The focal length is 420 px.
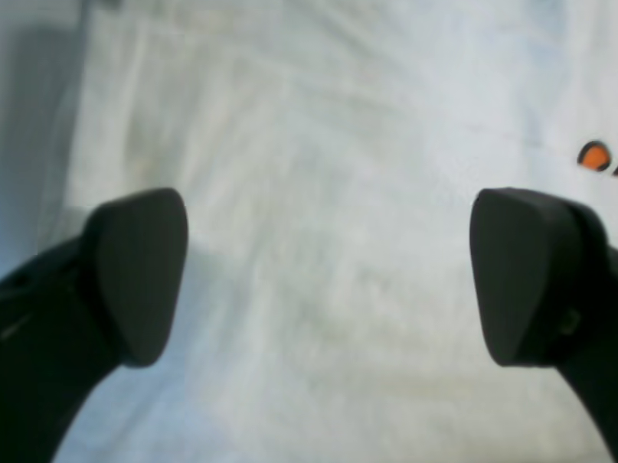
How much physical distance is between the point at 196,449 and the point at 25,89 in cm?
14.0

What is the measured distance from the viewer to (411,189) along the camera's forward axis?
0.20m

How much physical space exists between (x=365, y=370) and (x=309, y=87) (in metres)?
0.13

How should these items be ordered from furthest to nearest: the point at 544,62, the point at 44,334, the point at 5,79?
1. the point at 544,62
2. the point at 5,79
3. the point at 44,334

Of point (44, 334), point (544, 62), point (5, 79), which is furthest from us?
point (544, 62)

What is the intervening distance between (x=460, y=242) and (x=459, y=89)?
84 mm

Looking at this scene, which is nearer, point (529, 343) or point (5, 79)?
point (529, 343)

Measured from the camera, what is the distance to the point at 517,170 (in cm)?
22.2

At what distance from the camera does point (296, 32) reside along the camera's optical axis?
0.642ft

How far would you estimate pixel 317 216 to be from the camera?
17.9cm

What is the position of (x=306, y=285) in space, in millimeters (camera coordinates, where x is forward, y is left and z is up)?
(172, 1, -22)

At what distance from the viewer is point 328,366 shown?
16.7 cm

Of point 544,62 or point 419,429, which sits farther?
point 544,62

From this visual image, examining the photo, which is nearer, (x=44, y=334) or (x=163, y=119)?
(x=44, y=334)

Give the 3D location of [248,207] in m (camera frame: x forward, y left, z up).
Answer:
(0.171, 0.024, 0.010)

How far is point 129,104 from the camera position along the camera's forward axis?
16.5 cm

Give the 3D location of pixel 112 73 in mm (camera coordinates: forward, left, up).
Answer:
(165, 74, 60)

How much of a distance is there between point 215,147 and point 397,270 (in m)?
0.09

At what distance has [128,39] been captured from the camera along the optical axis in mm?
170

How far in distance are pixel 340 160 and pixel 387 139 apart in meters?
0.03

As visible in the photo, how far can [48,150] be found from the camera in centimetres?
15.2

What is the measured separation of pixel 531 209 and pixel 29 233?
152 mm

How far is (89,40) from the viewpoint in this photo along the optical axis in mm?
165
